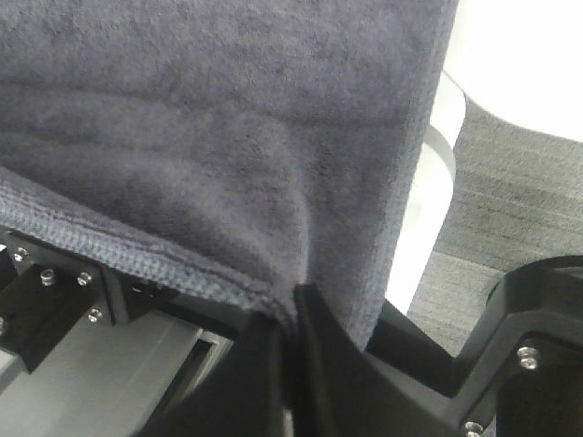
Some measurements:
Operator: The spot at pixel column 215, row 67 to the spot at pixel column 278, row 349, how far?
(a) 13.6 cm (b) 29.3 cm
Robot: a
Operator: Pick the nearer of the spot at pixel column 109, row 306 and the spot at pixel column 215, row 67.
(a) the spot at pixel column 215, row 67 (b) the spot at pixel column 109, row 306
Robot: a
Operator: depth of the spot at pixel column 211, row 14 relative to the spot at pixel column 278, row 349, how much more
(a) 10.2 cm (b) 17.2 cm
Robot: a
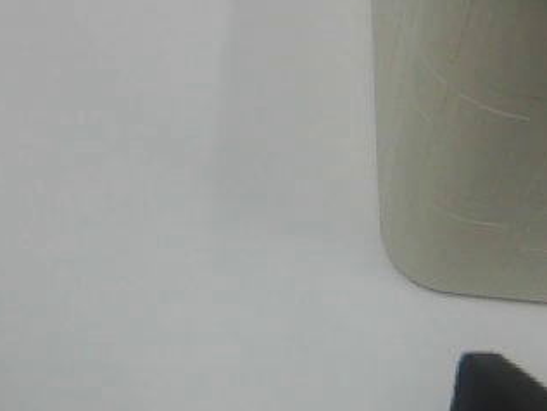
Operator: The spot at pixel column 280, row 19 to the spot at pixel column 220, row 358, how far?
(a) 36.8 cm (b) 23.6 cm
Robot: b
Operator: Pick the nearer of the spot at pixel column 540, row 327 and the spot at pixel column 416, row 68.
(a) the spot at pixel column 540, row 327 (b) the spot at pixel column 416, row 68
Robot: b
Operator: depth of the spot at pixel column 35, row 282 relative to the spot at pixel column 452, row 30, how much more
(a) 10.4 cm (b) 21.5 cm
Robot: a
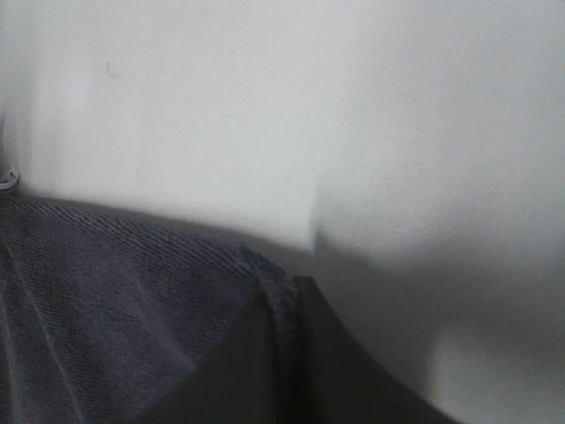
Operator: The spot at pixel column 285, row 112 to the spot at pixel column 500, row 103, how far?
(a) 2.5 cm (b) 11.8 cm (c) 5.5 cm
Robot: c
Operator: Pick the nearer of the spot at pixel column 500, row 103 and the spot at pixel column 8, row 203.
(a) the spot at pixel column 8, row 203 (b) the spot at pixel column 500, row 103
Robot: b
Operator: depth of the spot at pixel column 285, row 112 relative to the spot at pixel column 560, row 30, how much more
(a) 16.8 cm (b) 7.8 cm (c) 3.6 cm (d) 1.7 cm
Robot: c
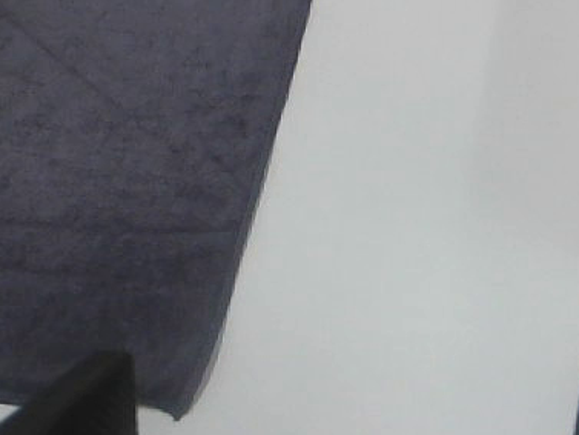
Operator: The spot at pixel column 123, row 408 to the spot at pixel column 364, row 403, how far?
(a) 26.2 cm (b) 43.0 cm (c) 16.0 cm (d) 9.7 cm
Robot: a
Operator: Pick the nearer of the spot at pixel column 526, row 175 and the spot at pixel column 284, row 398.
(a) the spot at pixel column 284, row 398 (b) the spot at pixel column 526, row 175
Robot: a
